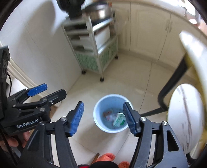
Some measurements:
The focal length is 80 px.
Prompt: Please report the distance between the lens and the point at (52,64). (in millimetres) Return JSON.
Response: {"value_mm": 629}

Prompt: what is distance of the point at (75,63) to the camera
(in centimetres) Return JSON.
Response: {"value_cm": 87.9}

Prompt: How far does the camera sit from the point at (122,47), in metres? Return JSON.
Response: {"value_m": 1.059}

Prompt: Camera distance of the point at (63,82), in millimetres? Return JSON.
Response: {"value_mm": 832}

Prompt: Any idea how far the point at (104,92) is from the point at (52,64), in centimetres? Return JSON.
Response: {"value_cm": 60.8}

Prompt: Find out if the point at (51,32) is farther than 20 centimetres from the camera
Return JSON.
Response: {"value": true}

